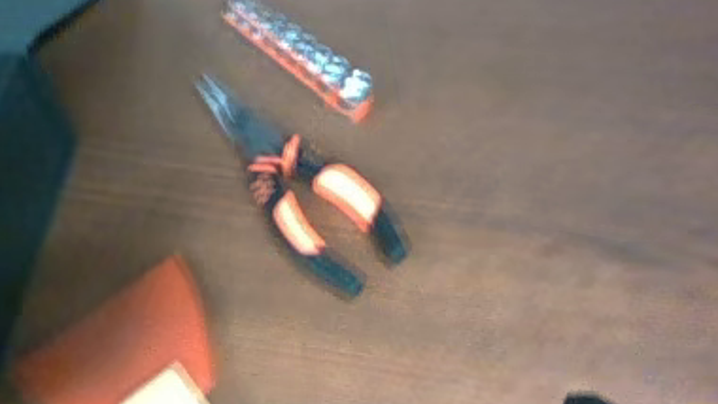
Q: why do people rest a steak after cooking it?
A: resting lets the juices settle so less of them run out when you cut it.
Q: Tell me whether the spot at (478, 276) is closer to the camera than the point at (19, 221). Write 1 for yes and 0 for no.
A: 0
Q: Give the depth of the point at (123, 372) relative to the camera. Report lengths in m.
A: around 0.285 m
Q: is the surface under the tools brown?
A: yes, it's a brown surface that looks like wood.
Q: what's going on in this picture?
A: a pair of needle-nose pliers with orange, white and black handles lies on a brown wooden surface, near an orange strip holding shiny metal pieces and a blurry orange object at the corner.
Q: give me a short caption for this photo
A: pliers and shiny metal pieces on a wooden surface
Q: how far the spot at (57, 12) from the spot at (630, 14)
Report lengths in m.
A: around 0.357 m
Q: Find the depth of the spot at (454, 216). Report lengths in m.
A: around 0.344 m
